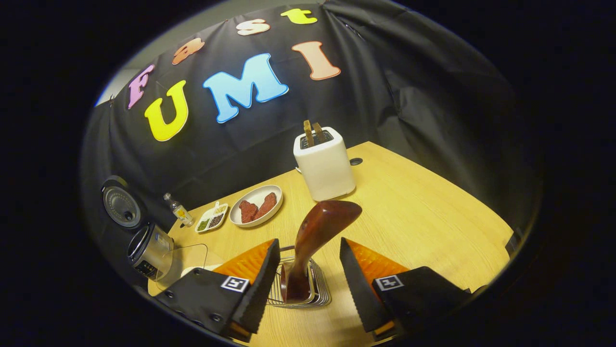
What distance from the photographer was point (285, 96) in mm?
592

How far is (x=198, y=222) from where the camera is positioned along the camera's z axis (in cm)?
48.9

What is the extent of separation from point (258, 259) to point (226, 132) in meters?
0.674

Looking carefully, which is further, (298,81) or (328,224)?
(298,81)

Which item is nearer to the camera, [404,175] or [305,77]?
[404,175]

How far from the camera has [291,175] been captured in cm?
62.6

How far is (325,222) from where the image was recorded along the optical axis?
9.0 centimetres

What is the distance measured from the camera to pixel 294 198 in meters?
0.463

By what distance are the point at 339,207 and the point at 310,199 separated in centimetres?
33.8

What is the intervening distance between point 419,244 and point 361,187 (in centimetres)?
22.6

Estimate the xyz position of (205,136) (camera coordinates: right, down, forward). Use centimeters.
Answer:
(-49.2, -21.2, 58.5)

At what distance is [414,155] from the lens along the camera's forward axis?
0.601 meters

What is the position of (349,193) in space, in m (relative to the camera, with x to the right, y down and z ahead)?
(0.099, 0.052, 0.382)

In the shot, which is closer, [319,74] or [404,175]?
[404,175]

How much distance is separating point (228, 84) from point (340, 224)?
771 millimetres

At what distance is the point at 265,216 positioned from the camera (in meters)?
0.389

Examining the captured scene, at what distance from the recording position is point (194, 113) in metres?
0.524
